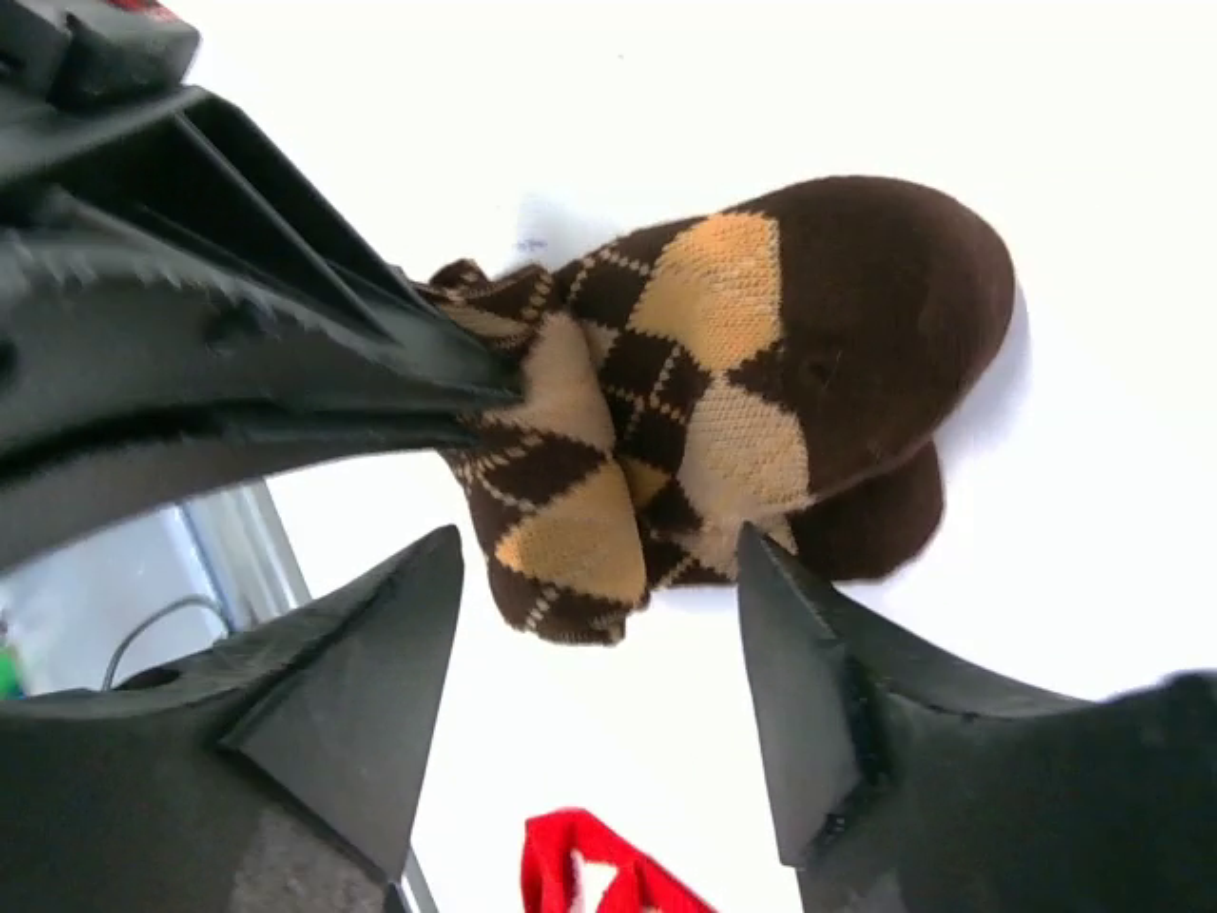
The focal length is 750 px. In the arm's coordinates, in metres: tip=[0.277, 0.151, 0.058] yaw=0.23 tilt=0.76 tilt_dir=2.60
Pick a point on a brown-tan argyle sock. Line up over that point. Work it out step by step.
Brown-tan argyle sock: pixel (761, 362)
Spot straight below the gripper: (663, 501)
Offset right in the picture ≈ 0.022 m
Offset up in the picture ≈ 0.036 m
Picture right, in the arm's axes = (cos(yaw), sin(yaw)) = (cos(0.23), sin(0.23)) = (0.974, 0.228)
Picture up, in the arm's axes = (-sin(yaw), cos(yaw)) = (-0.228, 0.974)
Move = offset right × picture right + offset up × picture up = 0.022 × (0.974, 0.228) + 0.036 × (-0.228, 0.974) = (0.013, 0.040) m
Target = tip + move = (0.277, 0.151) + (0.013, 0.040) = (0.290, 0.191) m
Distance to move = √(0.013² + 0.040²) = 0.042 m
Lined up to begin with (within 0.02 m)? 0.042 ≥ 0.02, so no
